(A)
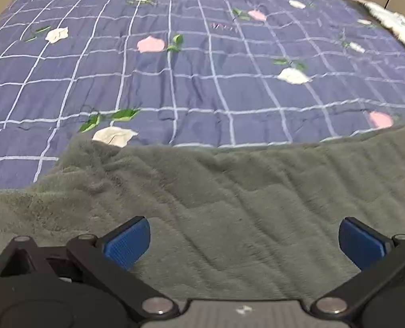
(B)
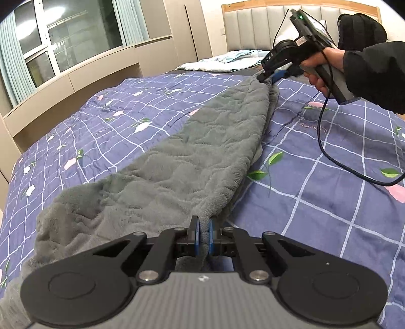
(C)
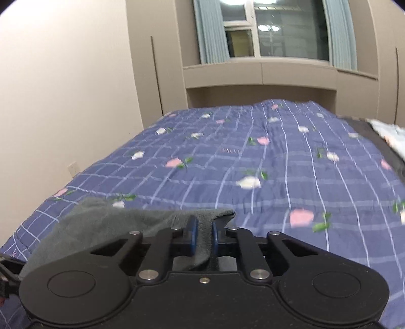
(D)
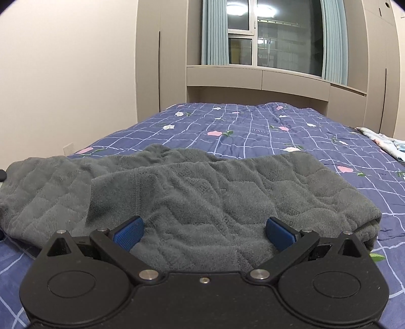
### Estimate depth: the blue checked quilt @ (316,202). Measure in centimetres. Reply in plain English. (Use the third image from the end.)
The camera is 18.1 cm from the blue checked quilt @ (316,202).

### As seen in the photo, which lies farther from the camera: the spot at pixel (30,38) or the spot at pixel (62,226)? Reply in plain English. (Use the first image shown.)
The spot at pixel (30,38), I'd say.

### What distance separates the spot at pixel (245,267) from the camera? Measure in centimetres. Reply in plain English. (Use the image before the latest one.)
Maybe 6.1 cm.

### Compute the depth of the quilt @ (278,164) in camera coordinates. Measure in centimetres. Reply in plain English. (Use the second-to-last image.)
Looks like 45.0 cm.

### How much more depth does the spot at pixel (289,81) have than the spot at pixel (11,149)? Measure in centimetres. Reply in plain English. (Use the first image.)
Approximately 16.0 cm.

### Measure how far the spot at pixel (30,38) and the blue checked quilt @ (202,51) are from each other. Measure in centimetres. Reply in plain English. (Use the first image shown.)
approx 29.8 cm

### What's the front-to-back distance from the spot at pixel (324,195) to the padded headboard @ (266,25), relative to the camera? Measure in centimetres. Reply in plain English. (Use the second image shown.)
Estimated 99.8 cm.

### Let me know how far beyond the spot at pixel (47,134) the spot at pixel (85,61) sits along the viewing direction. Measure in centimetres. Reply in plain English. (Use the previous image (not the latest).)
17.0 cm.

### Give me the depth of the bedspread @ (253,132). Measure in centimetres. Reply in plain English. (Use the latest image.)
Approximately 58.7 cm.

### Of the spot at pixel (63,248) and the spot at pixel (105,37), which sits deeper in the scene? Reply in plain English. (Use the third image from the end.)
The spot at pixel (105,37) is the more distant one.

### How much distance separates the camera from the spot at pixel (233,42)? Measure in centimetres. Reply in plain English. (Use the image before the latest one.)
It's 183.4 cm away.

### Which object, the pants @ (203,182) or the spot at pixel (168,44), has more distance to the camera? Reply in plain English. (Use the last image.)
The more distant is the spot at pixel (168,44).

